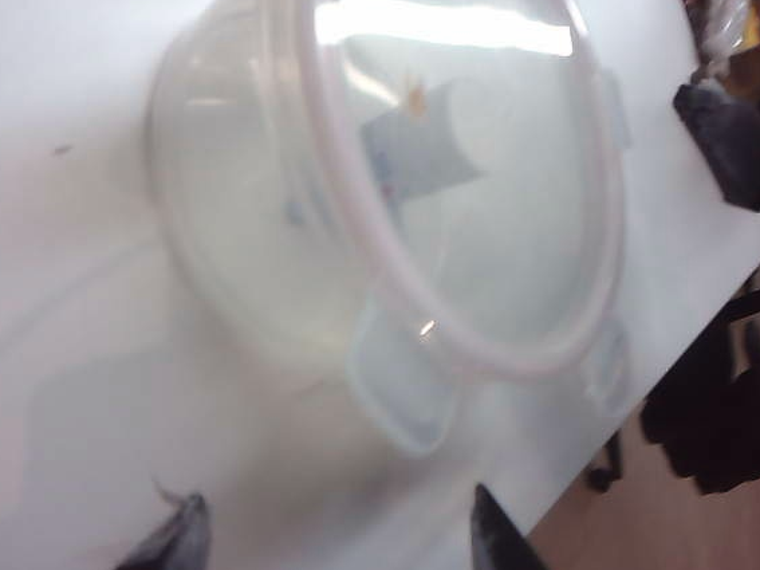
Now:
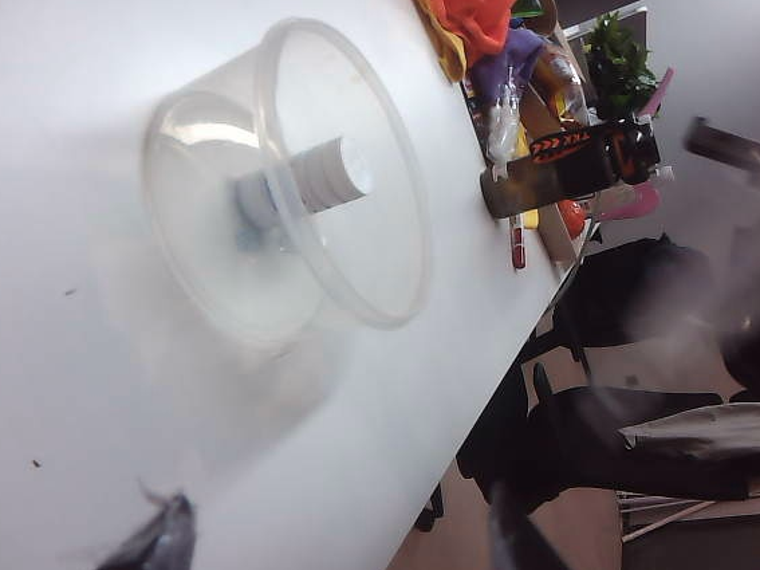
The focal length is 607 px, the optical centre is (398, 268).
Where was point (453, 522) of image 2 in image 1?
[634, 489]
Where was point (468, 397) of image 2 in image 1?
[649, 348]
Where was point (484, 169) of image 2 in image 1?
[697, 68]
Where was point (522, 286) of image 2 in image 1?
[738, 220]
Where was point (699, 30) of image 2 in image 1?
out of view
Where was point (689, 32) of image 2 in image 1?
out of view
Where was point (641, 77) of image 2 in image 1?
out of view
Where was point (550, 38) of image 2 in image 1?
out of view
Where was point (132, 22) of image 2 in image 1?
out of view
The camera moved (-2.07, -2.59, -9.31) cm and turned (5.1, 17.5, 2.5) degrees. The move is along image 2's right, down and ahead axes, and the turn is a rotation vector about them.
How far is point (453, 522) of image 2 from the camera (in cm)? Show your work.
In image 1: (634, 489)
Lens distortion: small
Corrected for the turn = (634, 489) rotated by (-5.1, -17.5, -2.5) degrees = (452, 528)
Shift in y = 528 - 522 = 6 px, too small to triangulate
Depth by eye ≈ 199.0 cm
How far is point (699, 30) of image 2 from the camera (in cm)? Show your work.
In image 1: out of view, so can't triangulate
Depth by eye ≈ 271.0 cm
